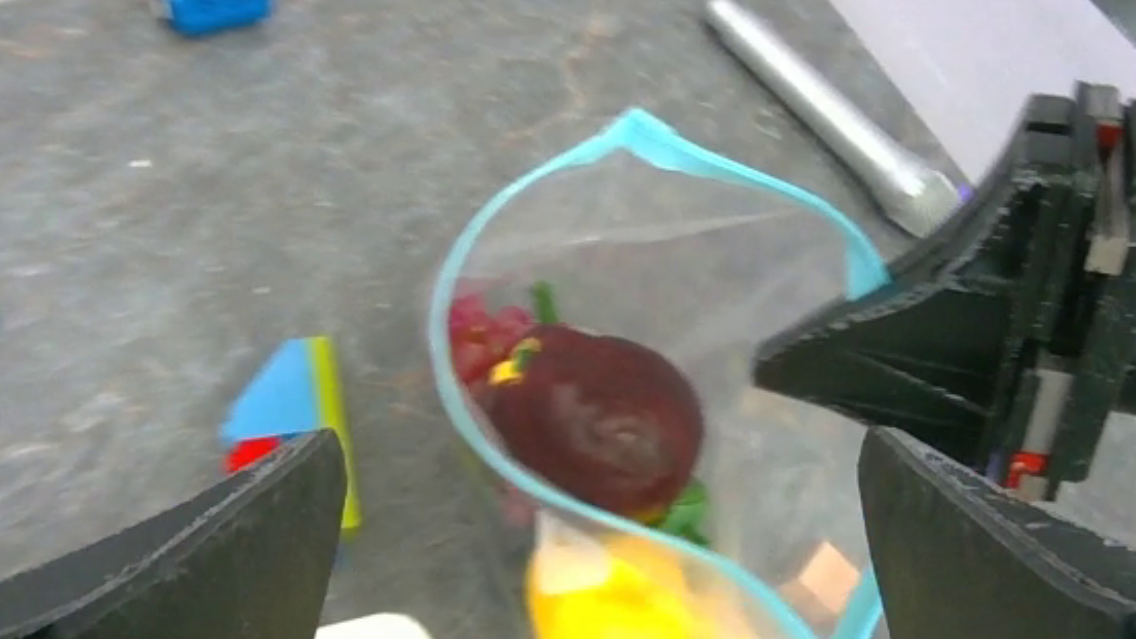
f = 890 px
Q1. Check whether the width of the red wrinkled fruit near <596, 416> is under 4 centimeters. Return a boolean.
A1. False

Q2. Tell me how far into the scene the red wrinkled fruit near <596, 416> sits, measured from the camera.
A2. 32.9 centimeters.

